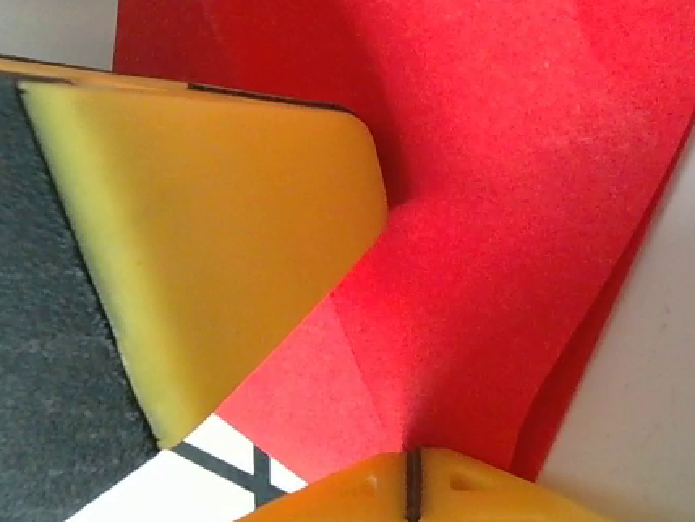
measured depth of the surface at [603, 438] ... 0.077 m
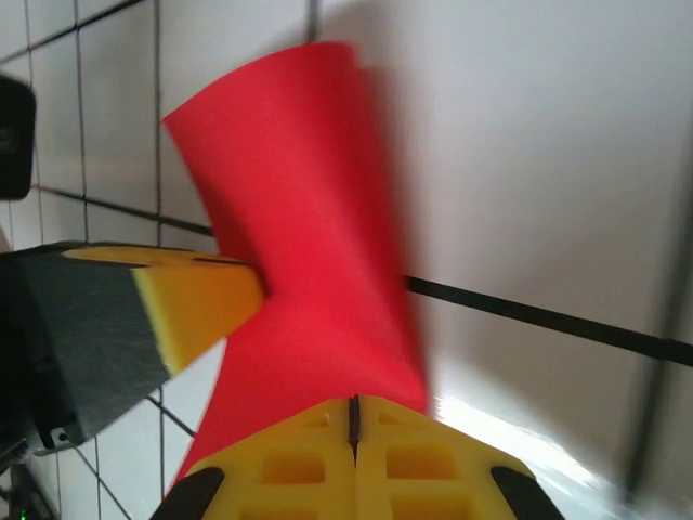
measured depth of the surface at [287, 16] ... 0.134 m
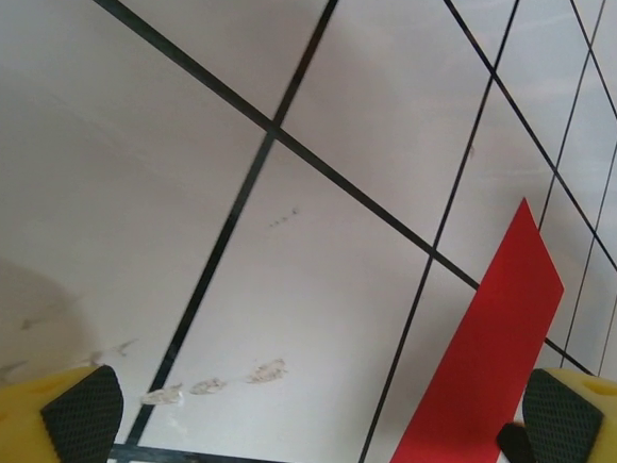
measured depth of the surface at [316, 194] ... 0.145 m
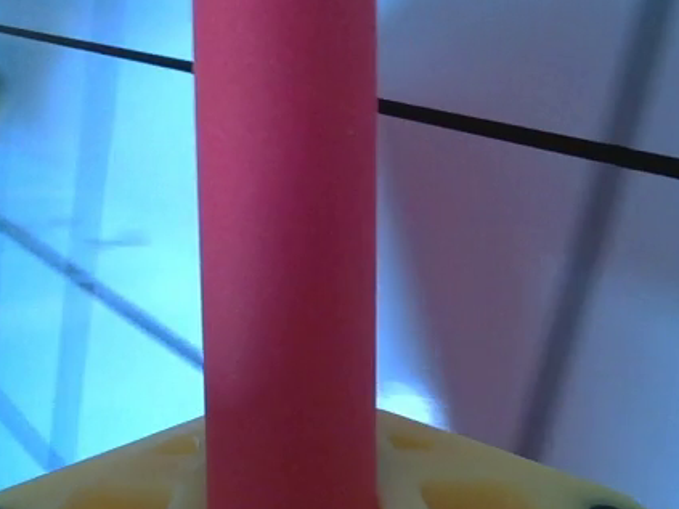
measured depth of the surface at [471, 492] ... 0.074 m
